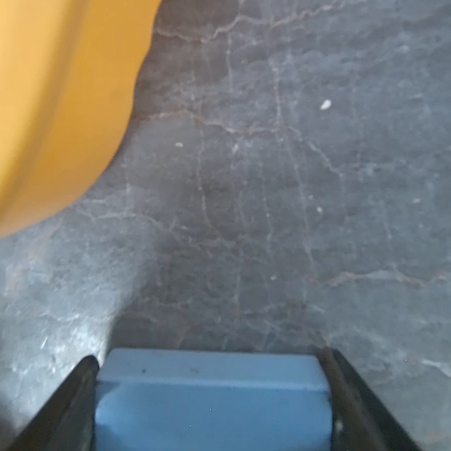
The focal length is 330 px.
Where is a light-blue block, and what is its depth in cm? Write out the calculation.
Location: (204, 415)
Opposite edges: (95, 413), (331, 413)
Apparent span = 331 - 95 = 236 px
True span ~ 5.7 cm
Depth = focal length * true span / apparent span = 330 * 5.7 / 236 = 8.0 cm
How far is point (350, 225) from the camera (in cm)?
9.6
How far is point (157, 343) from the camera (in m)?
0.100
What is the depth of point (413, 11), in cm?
9.3
